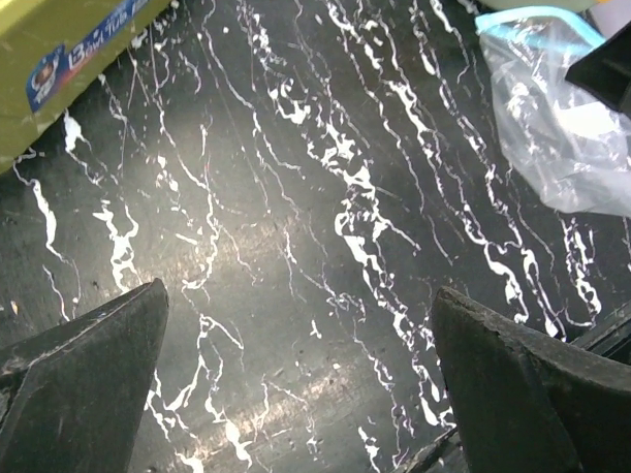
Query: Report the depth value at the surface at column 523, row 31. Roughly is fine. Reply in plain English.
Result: Maybe 47 centimeters.
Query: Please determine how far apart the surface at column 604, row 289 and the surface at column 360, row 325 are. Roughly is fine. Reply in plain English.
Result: Straight line: 33 centimeters.
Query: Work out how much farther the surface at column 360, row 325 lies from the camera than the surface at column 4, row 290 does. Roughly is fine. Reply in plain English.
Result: The gap is 10 centimeters.
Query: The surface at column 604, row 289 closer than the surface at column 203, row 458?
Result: no
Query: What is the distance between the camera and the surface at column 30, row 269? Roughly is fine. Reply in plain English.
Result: That's 30 centimeters.
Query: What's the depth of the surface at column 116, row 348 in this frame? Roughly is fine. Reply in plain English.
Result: Somewhere near 11 centimeters.
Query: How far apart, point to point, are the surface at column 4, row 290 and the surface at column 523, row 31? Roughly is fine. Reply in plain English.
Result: Somewhere around 53 centimeters.
